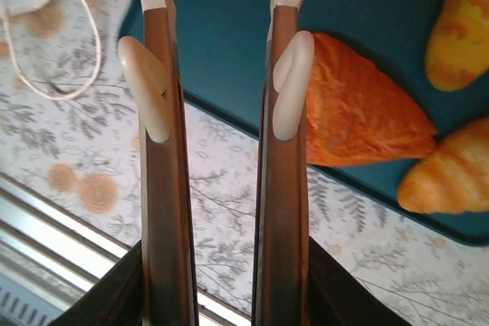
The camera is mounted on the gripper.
In this shot, which object is farther from the gripper's fingertips, the reddish flat pastry at [360, 110] or the striped yellow roll at [469, 14]? Answer: striped yellow roll
Which lateral direction should the end effector move to get clear of the golden croissant at [460, 167]? Answer: left
Compared with the flat teal tray at [215, 51], is the reddish flat pastry at [360, 110] on the right or the left in the picture? Answer: right
Up or down in the image: which way must the golden croissant at [460, 167] move to reach the striped yellow roll at [469, 14]? Answer: up
In image coordinates, must the golden croissant at [460, 167] move up or down to reach the flat teal tray at [215, 51]? Answer: up
